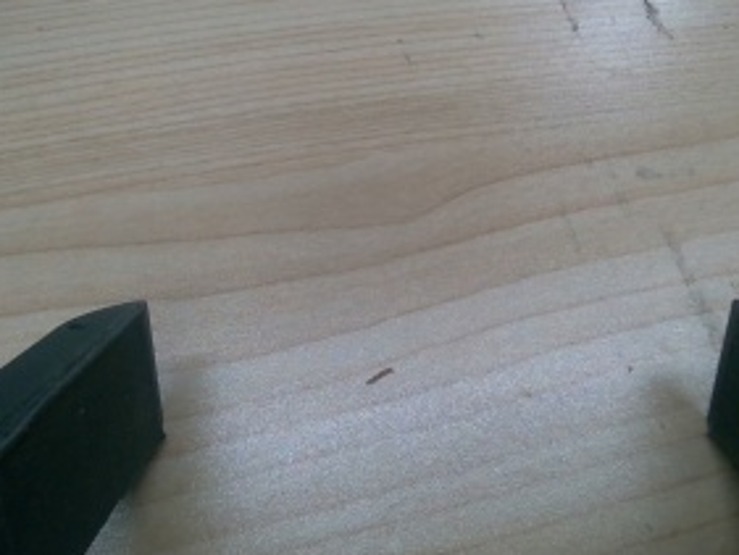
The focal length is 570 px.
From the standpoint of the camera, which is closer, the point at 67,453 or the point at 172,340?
the point at 67,453

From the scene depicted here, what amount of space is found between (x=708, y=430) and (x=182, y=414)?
9.0cm

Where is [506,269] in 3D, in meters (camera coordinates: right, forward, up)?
(0.027, 0.111, 0.002)

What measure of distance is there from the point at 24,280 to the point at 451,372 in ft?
0.276

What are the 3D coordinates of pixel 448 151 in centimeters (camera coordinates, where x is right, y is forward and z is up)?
(1.7, 12.4, 2.7)

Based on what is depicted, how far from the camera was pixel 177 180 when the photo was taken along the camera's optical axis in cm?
12.2

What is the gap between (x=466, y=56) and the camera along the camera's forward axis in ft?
0.450

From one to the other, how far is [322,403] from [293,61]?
84 mm

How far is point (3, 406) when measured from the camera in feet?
0.197

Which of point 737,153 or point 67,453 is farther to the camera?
point 737,153

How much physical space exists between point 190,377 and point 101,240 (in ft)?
0.119

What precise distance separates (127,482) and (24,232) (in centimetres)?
6.6

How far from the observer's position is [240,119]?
0.129 m

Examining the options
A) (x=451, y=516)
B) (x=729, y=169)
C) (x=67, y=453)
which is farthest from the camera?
(x=729, y=169)

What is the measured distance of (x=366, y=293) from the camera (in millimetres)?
109

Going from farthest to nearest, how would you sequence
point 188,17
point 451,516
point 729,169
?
point 188,17 → point 729,169 → point 451,516

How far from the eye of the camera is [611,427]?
96 millimetres

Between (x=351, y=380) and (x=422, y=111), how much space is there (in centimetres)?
6.4

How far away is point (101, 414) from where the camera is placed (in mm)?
71

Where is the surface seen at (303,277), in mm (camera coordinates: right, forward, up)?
(-13, 111, 0)

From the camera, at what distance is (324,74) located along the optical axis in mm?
135

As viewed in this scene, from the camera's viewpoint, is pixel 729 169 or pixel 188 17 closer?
pixel 729 169

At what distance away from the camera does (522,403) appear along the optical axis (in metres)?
0.098
